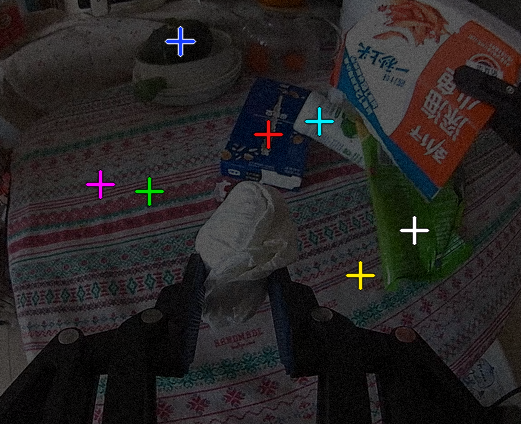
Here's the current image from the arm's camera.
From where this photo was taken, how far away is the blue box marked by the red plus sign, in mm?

324 millimetres

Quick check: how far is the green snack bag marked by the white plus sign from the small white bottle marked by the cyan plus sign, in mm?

156 millimetres

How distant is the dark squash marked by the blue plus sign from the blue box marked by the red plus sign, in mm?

190 millimetres

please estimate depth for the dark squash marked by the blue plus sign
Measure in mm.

331 millimetres

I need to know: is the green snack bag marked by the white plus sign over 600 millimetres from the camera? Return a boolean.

False

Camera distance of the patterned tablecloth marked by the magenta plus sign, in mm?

293 millimetres

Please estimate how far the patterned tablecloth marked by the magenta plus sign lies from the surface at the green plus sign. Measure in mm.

66 millimetres

